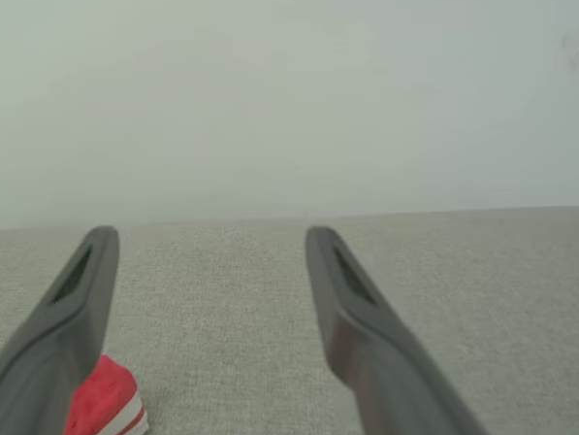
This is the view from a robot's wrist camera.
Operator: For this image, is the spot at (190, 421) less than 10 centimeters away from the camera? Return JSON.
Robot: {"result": false}
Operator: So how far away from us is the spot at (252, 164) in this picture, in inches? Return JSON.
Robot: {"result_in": 25.1}
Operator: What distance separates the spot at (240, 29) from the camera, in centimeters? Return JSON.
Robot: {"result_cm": 56.0}
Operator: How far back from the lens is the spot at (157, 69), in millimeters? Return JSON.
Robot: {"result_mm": 577}
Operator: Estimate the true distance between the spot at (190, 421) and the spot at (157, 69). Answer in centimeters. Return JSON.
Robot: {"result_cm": 46.2}
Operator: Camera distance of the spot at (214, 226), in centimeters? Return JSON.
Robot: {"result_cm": 45.0}
